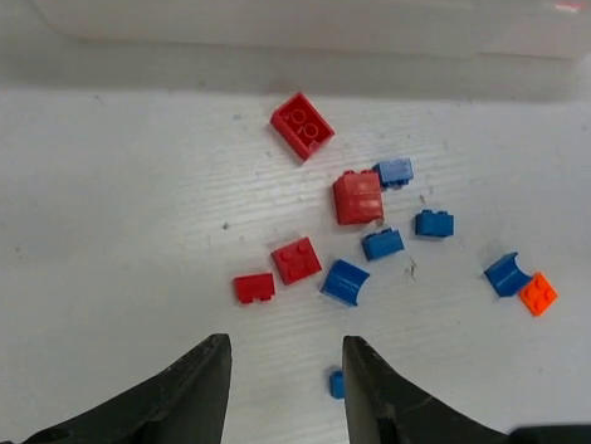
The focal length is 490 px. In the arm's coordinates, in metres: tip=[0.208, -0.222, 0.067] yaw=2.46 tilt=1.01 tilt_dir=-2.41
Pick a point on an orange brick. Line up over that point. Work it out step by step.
Orange brick: at (537, 294)
Where the gripper would land: (264, 345)
Gap right in the picture ≈ 0.135 m
Gap up in the picture ≈ 0.024 m
Picture right, in the arm's axes = (cos(yaw), sin(yaw)) = (cos(2.46), sin(2.46)) = (-0.777, 0.630)
Picture up, in the arm's axes = (-sin(yaw), cos(yaw)) = (-0.630, -0.777)
Move = gap right * picture right + gap up * picture up = 0.135 * (-0.777, 0.630) + 0.024 * (-0.630, -0.777) = (-0.120, 0.066) m
Target = tip + move = (0.208, -0.222) + (-0.120, 0.066) = (0.088, -0.156) m
Distance to move = sqrt((-0.120)^2 + 0.066^2) = 0.137 m
Lined up already (within 0.02 m)? 0.137 >= 0.02, so no
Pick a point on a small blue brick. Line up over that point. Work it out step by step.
Small blue brick: at (386, 242)
Where the gripper would land: (264, 345)
Gap right in the picture ≈ 0.053 m
Gap up in the picture ≈ 0.046 m
Picture right, in the arm's axes = (cos(yaw), sin(yaw)) = (cos(2.46), sin(2.46)) = (-0.777, 0.630)
Picture up, in the arm's axes = (-sin(yaw), cos(yaw)) = (-0.630, -0.777)
Move = gap right * picture right + gap up * picture up = 0.053 * (-0.777, 0.630) + 0.046 * (-0.630, -0.777) = (-0.070, -0.002) m
Target = tip + move = (0.208, -0.222) + (-0.070, -0.002) = (0.138, -0.224) m
Distance to move = sqrt((-0.070)^2 + (-0.002)^2) = 0.070 m
Lined up already (within 0.02 m)? 0.070 >= 0.02, so no
